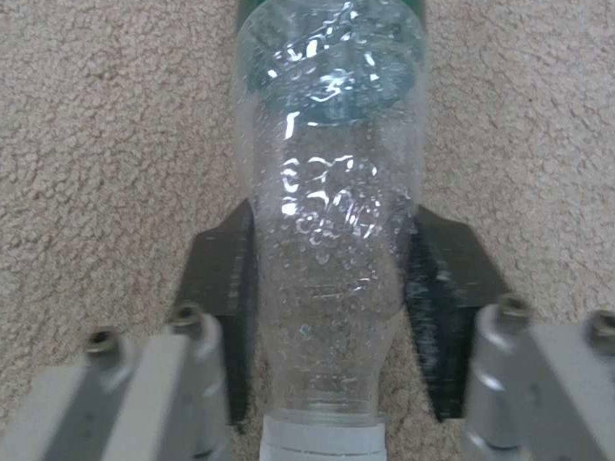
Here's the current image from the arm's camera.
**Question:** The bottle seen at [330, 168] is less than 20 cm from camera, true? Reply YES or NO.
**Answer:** YES

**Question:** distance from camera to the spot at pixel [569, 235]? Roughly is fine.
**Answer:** 15 cm

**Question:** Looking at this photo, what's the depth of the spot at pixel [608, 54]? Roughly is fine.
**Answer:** 17 cm

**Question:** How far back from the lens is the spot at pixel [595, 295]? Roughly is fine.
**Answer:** 14 cm

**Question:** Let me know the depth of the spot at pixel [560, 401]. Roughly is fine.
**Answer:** 7 cm

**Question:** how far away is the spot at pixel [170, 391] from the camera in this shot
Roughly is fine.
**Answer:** 7 cm

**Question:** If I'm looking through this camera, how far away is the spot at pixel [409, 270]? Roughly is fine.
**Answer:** 11 cm

